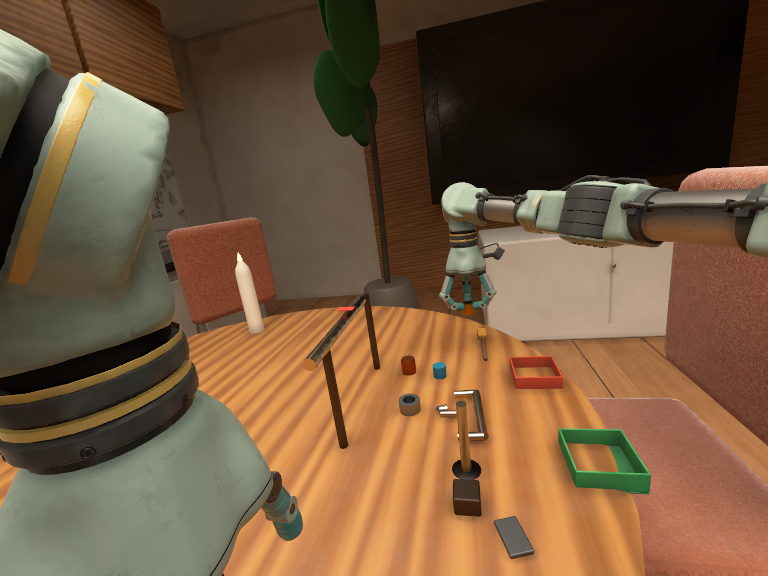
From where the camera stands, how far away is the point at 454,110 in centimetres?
306.8

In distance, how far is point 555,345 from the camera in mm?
2366

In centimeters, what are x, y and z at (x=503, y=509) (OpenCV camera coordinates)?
(14.9, 27.7, 44.1)

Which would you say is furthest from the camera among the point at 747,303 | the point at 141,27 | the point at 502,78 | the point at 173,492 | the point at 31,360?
the point at 502,78

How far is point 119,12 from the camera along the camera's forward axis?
89.72 inches

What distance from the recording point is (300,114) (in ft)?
12.222

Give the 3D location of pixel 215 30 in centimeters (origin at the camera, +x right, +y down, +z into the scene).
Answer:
(-174.0, -265.9, 364.1)

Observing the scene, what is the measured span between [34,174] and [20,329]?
0.043 m

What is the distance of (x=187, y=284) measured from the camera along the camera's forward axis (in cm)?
168.0

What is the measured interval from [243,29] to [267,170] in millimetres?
1370

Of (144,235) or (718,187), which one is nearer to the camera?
(144,235)

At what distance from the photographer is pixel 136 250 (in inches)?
4.10

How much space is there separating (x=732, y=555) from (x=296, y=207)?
403.2cm

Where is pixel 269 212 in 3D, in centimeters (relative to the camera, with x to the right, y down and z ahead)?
(-133.5, -88.0, 411.2)

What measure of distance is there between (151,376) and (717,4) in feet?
13.255

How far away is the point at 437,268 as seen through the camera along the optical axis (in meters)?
3.830

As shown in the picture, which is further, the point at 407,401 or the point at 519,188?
the point at 519,188

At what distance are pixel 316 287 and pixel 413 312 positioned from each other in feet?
10.609

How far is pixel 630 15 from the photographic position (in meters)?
2.654

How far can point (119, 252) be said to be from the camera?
10.0 centimetres

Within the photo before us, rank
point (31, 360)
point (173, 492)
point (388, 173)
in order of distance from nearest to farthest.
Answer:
point (31, 360) < point (173, 492) < point (388, 173)

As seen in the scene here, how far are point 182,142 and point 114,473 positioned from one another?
4.396 metres
